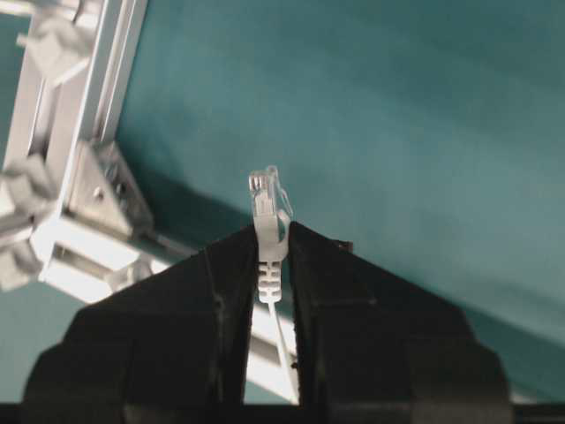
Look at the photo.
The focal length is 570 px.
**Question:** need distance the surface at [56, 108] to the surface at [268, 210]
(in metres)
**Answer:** approx. 0.110 meters

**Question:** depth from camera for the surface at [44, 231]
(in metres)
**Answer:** approx. 0.230 meters

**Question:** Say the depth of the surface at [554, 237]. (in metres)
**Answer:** approx. 0.206 meters

